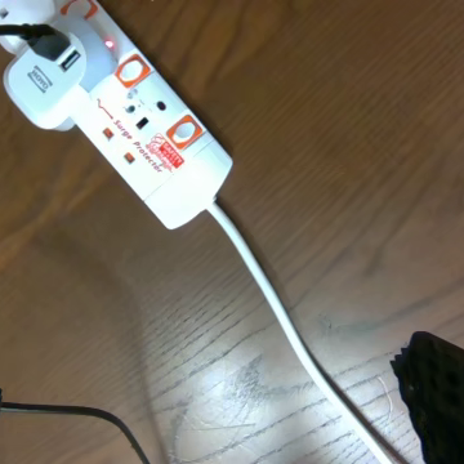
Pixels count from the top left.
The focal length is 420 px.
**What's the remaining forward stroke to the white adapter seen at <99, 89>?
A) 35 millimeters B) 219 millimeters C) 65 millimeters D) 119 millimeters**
B

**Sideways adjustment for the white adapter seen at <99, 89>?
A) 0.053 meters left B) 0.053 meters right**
A

